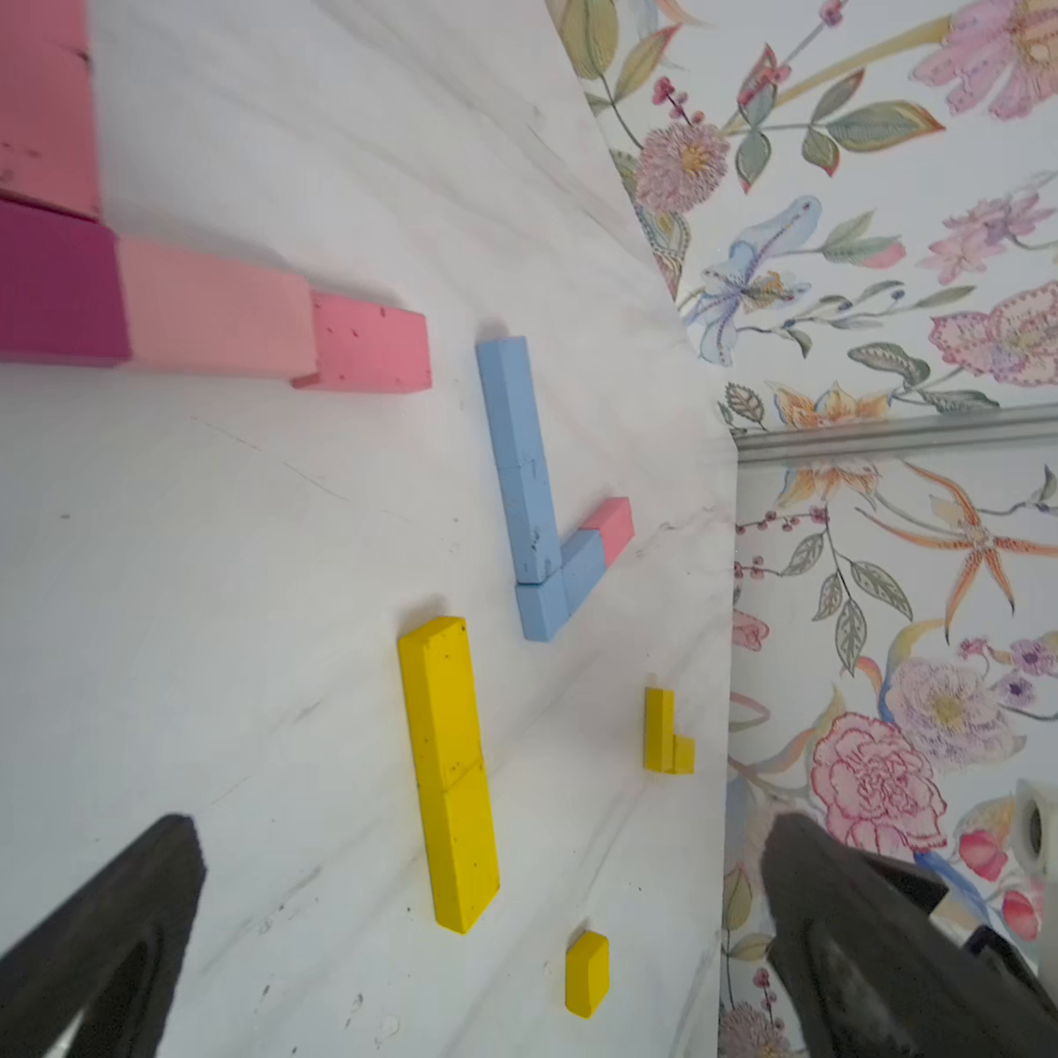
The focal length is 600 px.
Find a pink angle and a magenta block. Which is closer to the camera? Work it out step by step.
Pink angle: pixel (160, 302), depth: about 15.1 cm
Magenta block: pixel (32, 285), depth: about 12.8 cm
Comparison: 12.8 < 15.1
Closer to the camera: magenta block
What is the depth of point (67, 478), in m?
0.146
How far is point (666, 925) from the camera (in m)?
0.508
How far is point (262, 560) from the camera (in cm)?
19.1
